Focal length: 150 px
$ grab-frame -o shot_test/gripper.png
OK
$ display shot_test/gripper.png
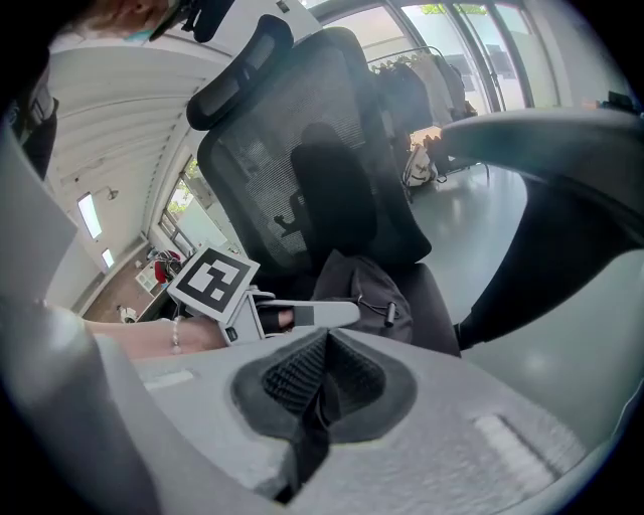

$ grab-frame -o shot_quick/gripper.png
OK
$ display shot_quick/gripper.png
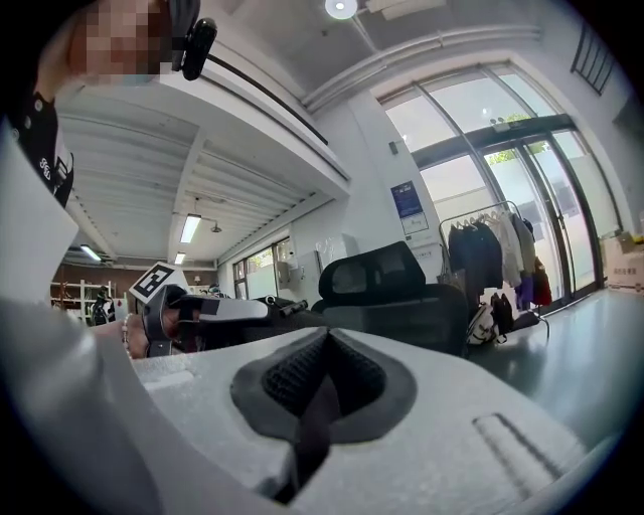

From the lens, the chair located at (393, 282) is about 43 cm away.
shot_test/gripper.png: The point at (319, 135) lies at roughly 25 cm from the camera.
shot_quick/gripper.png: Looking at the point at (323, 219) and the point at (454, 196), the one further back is the point at (323, 219).
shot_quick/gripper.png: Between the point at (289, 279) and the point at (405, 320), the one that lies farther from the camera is the point at (289, 279).
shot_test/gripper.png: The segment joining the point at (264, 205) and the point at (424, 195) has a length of 178 cm.
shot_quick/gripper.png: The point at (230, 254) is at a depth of 446 cm.
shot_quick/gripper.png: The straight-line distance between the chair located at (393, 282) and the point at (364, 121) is 302 cm.
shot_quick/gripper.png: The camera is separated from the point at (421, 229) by 164 cm.
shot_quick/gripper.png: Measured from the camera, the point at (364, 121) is 218 cm away.
